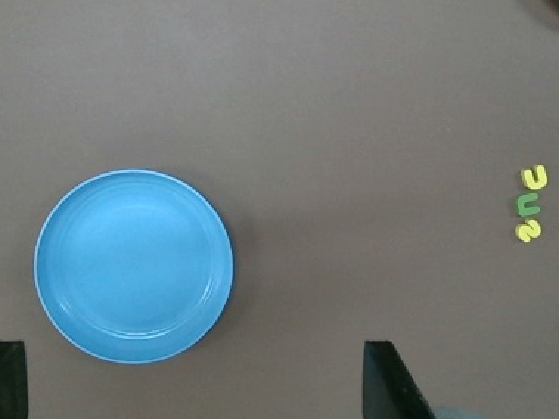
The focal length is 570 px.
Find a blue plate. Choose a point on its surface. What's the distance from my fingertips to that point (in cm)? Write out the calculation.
Where the fingertips would meet: pixel (197, 352), depth ~ 16.4 cm
Blue plate: pixel (132, 251), depth ~ 59.1 cm
Forward = object depth - fingertip depth = 59.1 - 16.4 = 42.7 cm
Right of the fingertips ~ -9.4 cm
Down from the fingertips ~ 5.7 cm
Total distance = sqrt(forward**2 + right**2 + down**2) = sqrt(42.7**2 + (-9.4)**2 + 5.7**2) = 44.1 cm
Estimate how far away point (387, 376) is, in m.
0.128
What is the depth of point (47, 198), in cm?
59.0
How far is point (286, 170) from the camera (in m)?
0.600
